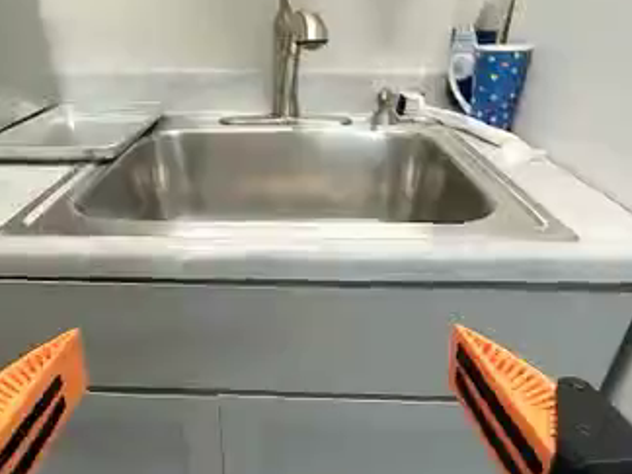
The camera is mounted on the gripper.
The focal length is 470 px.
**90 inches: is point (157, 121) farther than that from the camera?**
no

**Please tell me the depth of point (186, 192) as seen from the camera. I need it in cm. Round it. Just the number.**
90

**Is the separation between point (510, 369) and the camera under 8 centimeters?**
no

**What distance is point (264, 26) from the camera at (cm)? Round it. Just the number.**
94

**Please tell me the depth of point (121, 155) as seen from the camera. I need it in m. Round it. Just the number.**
0.72

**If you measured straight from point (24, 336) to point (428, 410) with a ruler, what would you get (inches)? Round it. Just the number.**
19

